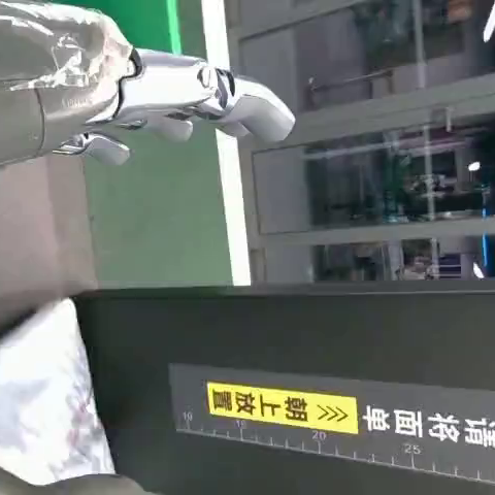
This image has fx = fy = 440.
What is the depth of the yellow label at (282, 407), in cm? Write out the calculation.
Real span ≈ 9.0 cm
Endpoints: (209, 400), (357, 416)
Apparent span = √((357 − 209)² + (416 − 400)²) = 149 px
Distance from the camera = focal length × real span / apparent span = 440 × 9.0 / 149 = 26.6 cm
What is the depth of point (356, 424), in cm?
24.4
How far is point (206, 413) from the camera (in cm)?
28.8
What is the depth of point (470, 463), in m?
0.221
